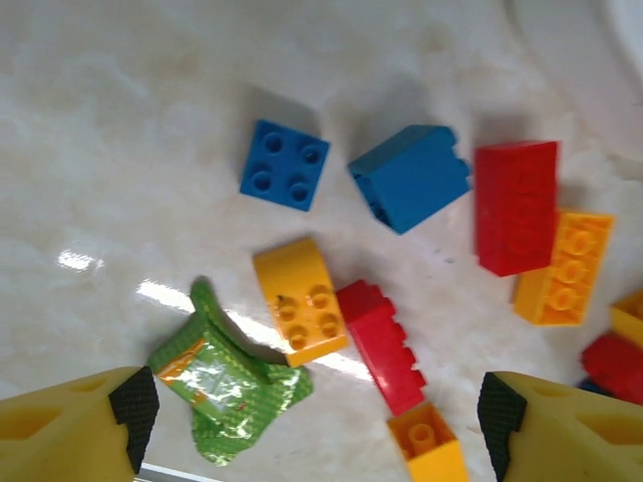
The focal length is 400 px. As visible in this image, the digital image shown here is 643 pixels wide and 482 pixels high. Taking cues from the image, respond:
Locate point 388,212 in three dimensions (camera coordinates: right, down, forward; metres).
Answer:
(0.031, -0.014, 0.169)

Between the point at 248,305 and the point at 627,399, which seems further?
the point at 627,399

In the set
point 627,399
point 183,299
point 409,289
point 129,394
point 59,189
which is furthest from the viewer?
point 627,399

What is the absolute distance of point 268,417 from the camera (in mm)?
212

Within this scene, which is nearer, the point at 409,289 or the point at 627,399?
the point at 409,289

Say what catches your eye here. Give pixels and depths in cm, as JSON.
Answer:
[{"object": "green packet", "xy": [226, 387], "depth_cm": 18.9}]

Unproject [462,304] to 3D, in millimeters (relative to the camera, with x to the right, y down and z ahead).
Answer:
(85, 35, 228)

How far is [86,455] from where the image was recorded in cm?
6.8

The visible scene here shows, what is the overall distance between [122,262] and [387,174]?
125 millimetres

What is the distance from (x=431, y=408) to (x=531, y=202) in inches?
5.27

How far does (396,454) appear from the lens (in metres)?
0.251

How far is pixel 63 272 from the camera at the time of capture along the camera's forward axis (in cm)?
17.7

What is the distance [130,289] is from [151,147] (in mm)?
67

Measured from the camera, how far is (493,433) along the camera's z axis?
0.288 ft

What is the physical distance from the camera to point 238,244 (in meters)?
0.190

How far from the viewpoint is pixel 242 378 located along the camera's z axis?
0.192 m

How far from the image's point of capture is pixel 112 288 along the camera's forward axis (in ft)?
0.601

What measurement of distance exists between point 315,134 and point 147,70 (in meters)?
0.075
